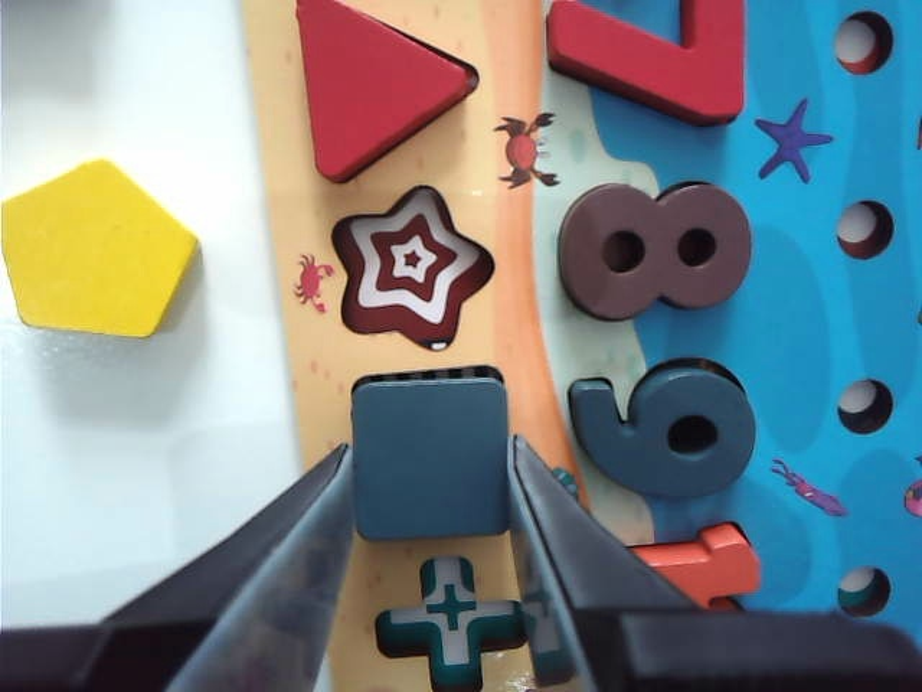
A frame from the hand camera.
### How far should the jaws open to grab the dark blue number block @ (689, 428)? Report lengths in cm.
The real width of the dark blue number block @ (689, 428) is roughly 3.6cm.

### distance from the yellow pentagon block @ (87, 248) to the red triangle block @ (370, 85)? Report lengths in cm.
In the real scene, the yellow pentagon block @ (87, 248) and the red triangle block @ (370, 85) are separated by 6.3cm, point to point.

